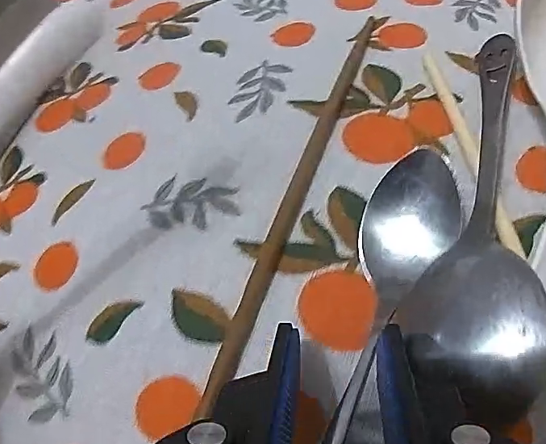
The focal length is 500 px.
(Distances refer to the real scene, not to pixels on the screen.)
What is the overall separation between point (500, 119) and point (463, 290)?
0.083 meters

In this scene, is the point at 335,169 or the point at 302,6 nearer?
the point at 335,169

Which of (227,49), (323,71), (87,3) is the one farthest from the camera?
(87,3)

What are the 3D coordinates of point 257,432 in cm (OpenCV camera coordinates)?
(-0.4, 3.8, 8.5)

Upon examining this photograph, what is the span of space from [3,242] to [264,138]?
120 mm

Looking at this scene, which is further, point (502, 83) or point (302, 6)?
point (302, 6)

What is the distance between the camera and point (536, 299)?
0.102 meters

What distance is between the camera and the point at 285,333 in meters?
0.118

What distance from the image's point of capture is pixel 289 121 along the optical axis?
19.0 cm

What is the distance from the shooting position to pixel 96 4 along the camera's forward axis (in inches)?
12.18

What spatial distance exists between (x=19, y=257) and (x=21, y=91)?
0.334ft

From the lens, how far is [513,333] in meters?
0.100

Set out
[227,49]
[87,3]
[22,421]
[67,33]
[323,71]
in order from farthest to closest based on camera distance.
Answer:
[87,3], [67,33], [227,49], [323,71], [22,421]

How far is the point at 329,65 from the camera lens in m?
0.204

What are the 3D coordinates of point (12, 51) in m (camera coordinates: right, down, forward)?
(-0.138, -0.086, 0.222)

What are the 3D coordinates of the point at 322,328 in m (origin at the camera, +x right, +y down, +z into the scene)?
(0.013, 0.030, 0.137)

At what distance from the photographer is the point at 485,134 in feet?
0.524

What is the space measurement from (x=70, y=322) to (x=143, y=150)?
0.253 feet

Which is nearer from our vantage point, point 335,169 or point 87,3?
point 335,169

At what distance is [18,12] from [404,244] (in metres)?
0.224

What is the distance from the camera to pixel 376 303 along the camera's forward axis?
137 millimetres

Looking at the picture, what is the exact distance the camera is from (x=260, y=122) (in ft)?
0.632

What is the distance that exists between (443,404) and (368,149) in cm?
10.6
